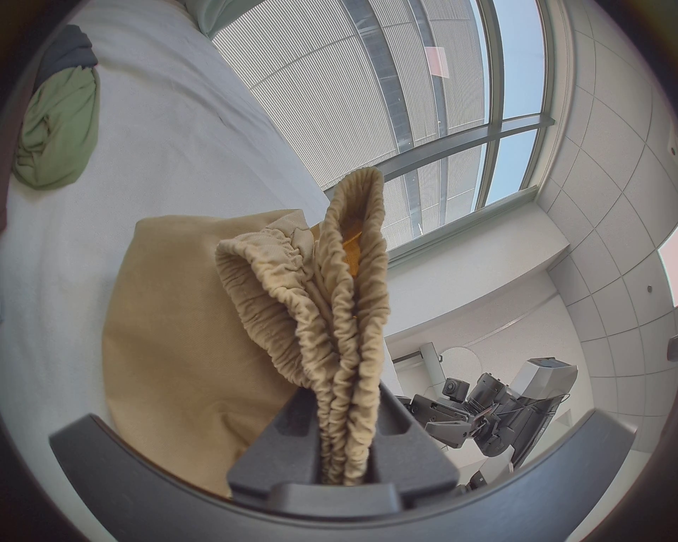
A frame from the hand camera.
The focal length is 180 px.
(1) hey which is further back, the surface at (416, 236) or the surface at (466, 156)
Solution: the surface at (416, 236)
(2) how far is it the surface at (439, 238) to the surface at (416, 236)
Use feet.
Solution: 0.9 feet
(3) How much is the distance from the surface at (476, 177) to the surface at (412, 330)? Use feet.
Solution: 6.1 feet
